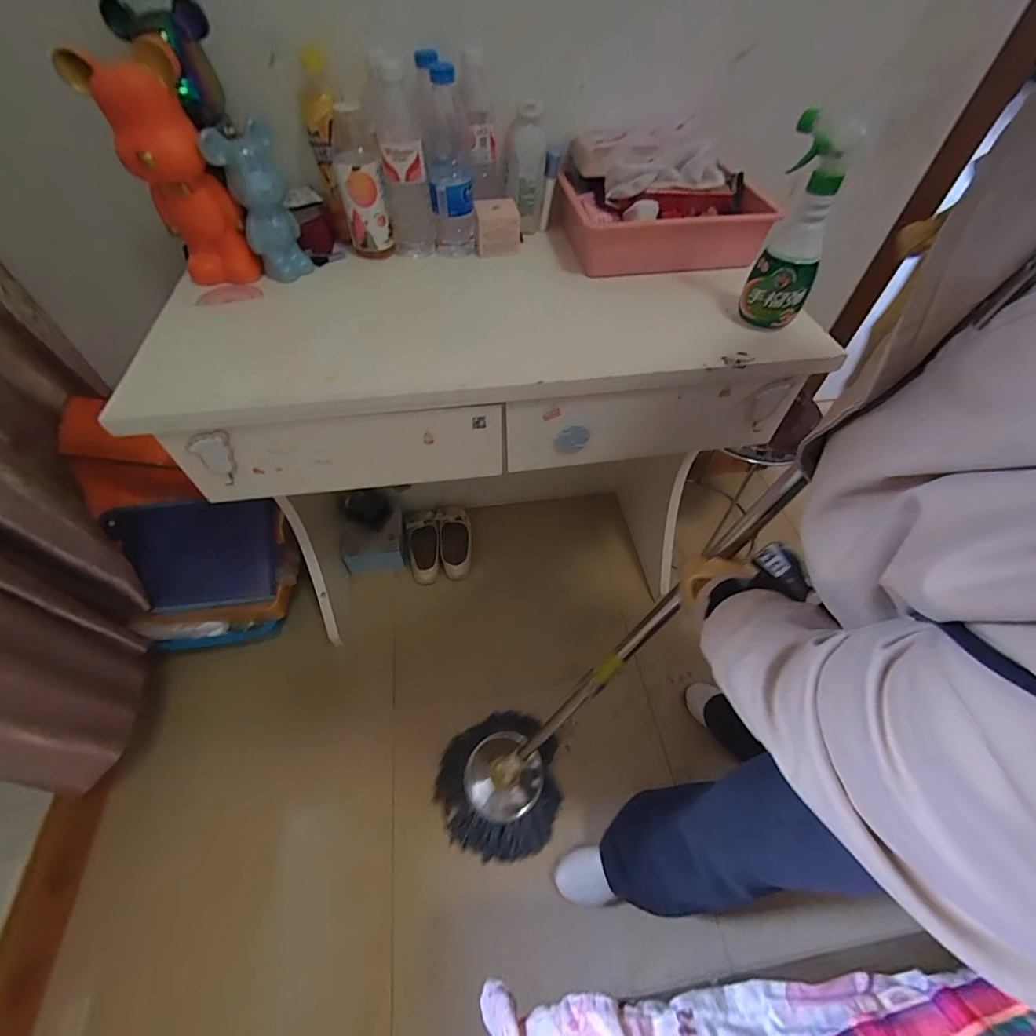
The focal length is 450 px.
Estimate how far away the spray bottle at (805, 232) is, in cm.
55.2
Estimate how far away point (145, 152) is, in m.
0.558
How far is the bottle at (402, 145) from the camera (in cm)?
67.3
